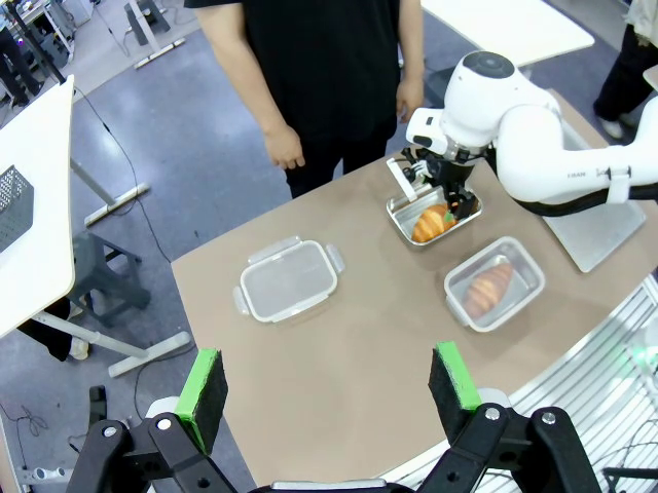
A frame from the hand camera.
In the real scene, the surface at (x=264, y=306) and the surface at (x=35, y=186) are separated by 101.4 cm, point to point.
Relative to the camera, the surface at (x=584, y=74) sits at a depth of 210.8 cm.
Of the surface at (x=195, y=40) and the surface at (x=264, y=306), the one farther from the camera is the surface at (x=195, y=40).
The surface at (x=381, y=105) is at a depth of 86.5 cm.
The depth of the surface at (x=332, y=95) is 77.3 cm.
